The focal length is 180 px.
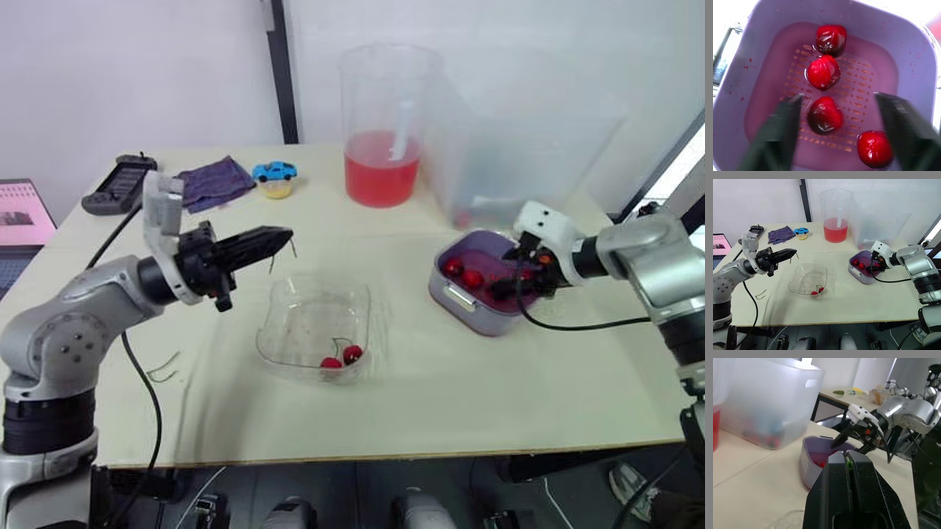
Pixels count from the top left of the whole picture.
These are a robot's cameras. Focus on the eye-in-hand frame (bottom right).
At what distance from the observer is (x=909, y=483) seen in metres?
0.550

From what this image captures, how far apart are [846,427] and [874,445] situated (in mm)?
74

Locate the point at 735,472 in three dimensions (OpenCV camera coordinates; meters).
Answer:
(-0.194, 0.062, 0.384)

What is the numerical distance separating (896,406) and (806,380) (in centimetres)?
23.2

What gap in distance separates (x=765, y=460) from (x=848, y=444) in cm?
21.2

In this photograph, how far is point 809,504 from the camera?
0.063 meters

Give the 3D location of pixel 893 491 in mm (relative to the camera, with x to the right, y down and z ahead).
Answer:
(24, 17, 65)

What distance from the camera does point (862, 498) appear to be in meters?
0.060

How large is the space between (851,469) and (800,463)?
1.176 feet

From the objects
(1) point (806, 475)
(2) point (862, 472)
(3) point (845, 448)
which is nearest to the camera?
(2) point (862, 472)

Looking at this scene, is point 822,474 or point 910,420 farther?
point 910,420

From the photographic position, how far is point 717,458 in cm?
40.7

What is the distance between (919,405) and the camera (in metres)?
0.385

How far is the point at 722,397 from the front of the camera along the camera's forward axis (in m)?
0.352

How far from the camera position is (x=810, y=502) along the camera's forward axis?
0.209 ft

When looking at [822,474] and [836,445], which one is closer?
[822,474]

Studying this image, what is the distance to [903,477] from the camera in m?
0.567
